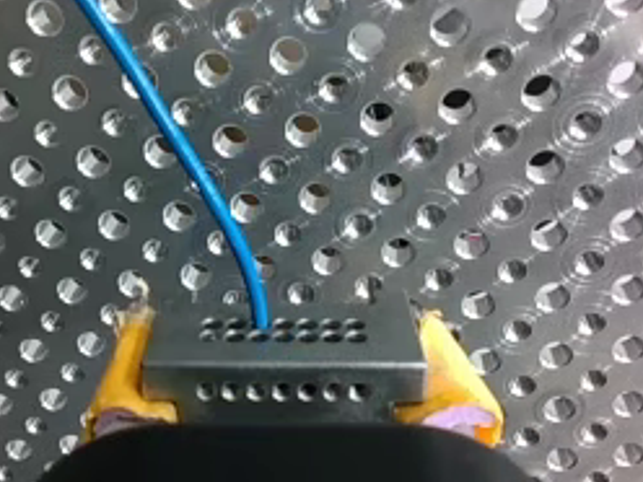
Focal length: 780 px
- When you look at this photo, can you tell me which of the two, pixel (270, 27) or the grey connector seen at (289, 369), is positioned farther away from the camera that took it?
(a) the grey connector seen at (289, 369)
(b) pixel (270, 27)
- b
